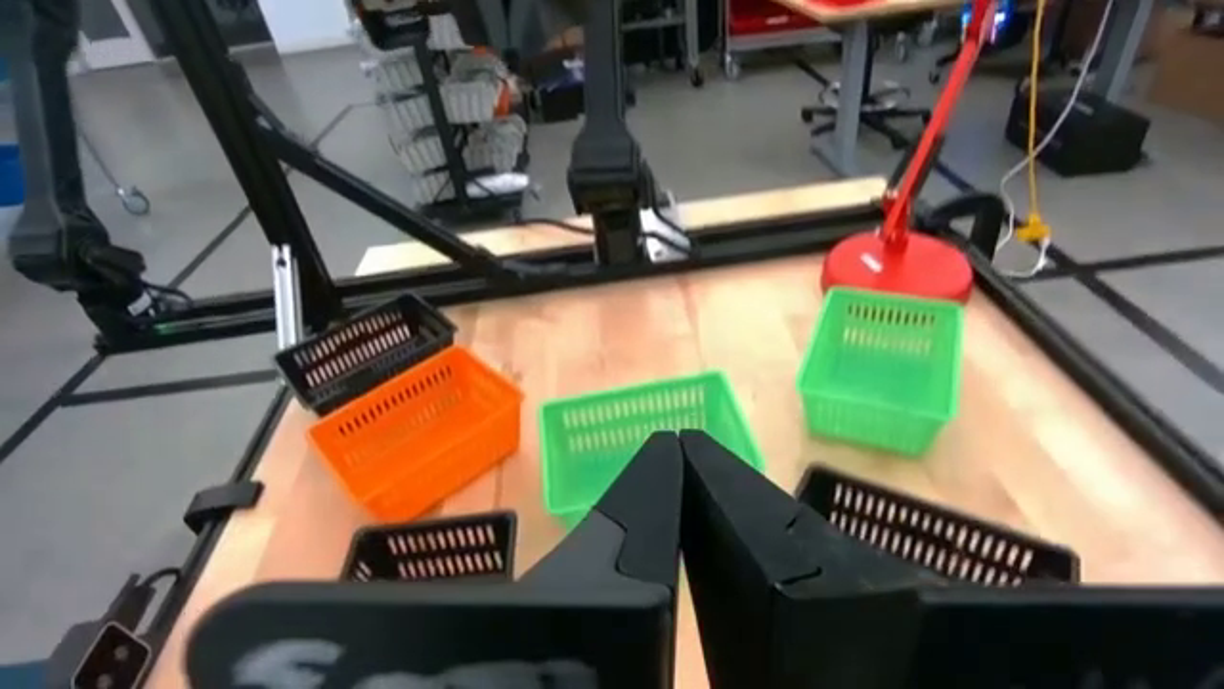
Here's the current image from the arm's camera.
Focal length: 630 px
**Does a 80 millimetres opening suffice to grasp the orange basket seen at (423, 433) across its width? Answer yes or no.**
no

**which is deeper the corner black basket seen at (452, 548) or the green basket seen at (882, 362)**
green basket

